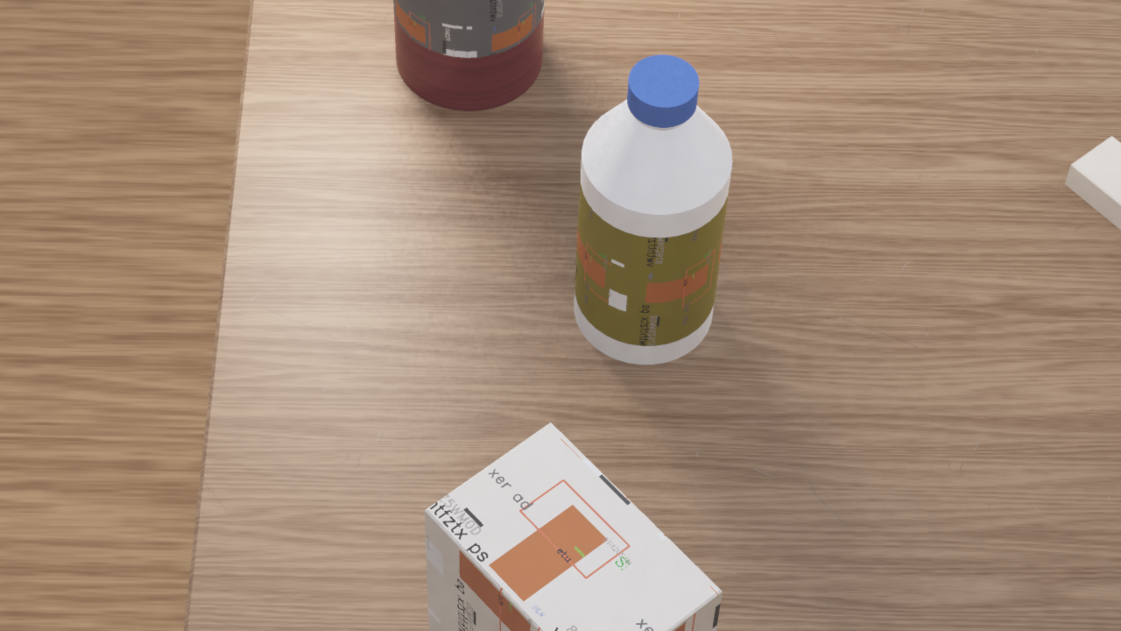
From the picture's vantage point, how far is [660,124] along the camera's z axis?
1.007m

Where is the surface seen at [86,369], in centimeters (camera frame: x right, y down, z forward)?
(-38.2, 4.3, 191.8)

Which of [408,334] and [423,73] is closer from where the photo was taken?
[408,334]

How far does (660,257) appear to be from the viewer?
1.050 meters

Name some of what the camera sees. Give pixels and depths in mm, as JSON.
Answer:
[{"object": "bottle", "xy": [651, 218], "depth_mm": 1029}]

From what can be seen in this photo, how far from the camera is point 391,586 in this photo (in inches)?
41.01

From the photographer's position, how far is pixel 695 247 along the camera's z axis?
3.456 feet

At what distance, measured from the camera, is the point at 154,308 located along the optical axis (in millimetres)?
1957

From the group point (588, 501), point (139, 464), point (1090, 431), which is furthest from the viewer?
point (139, 464)

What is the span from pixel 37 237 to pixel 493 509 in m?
1.213

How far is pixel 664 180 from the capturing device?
3.349 ft

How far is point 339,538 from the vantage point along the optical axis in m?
1.056

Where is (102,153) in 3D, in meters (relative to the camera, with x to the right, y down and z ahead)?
(-0.396, -0.140, 2.054)

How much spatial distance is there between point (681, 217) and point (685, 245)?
0.069 feet

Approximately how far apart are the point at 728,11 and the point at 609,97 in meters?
0.088

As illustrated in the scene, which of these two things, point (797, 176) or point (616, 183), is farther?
point (797, 176)

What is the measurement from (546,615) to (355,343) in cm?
30.8

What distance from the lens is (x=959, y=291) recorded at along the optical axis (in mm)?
1147
